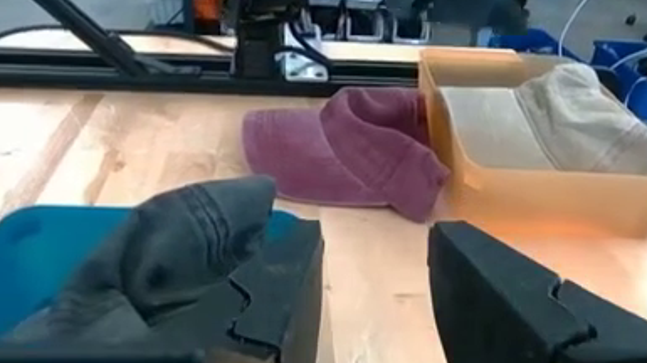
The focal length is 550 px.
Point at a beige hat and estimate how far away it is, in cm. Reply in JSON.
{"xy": [548, 125], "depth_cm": 49.5}
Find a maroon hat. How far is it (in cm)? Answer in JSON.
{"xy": [343, 153], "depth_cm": 47.8}
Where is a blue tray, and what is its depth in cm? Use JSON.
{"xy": [44, 237], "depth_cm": 34.1}
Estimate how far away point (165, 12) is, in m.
2.841
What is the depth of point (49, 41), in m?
0.701
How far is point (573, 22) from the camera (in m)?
3.354
